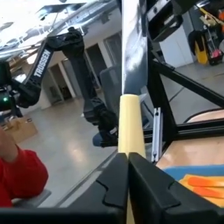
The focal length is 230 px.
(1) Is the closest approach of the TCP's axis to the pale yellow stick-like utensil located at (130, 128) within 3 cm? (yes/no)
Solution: Yes
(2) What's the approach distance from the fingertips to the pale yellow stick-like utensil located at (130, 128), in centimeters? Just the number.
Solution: 0.7
